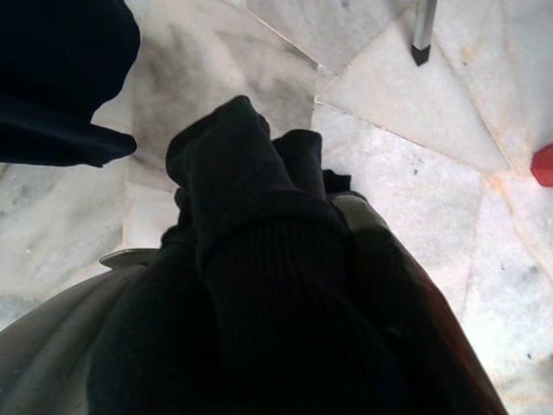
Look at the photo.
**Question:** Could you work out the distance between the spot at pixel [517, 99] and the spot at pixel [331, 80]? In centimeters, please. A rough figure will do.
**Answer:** Looks like 33 cm.

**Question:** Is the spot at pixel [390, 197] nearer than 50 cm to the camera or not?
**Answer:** No

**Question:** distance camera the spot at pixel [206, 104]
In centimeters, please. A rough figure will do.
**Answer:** 56 cm from the camera.

